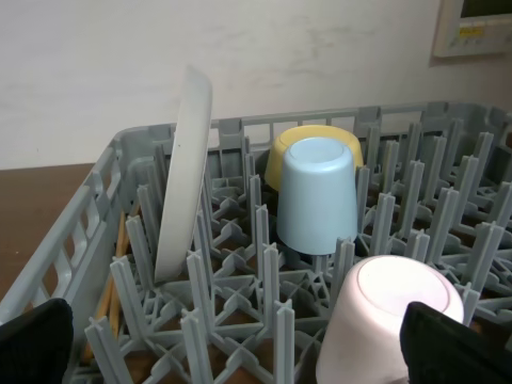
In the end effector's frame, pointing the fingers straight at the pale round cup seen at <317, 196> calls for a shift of 6.5 centimeters right and 4.9 centimeters down.
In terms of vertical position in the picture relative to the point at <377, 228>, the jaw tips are further down.
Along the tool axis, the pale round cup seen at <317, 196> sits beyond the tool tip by 18.0 centimeters.
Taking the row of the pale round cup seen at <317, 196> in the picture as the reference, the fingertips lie below it.
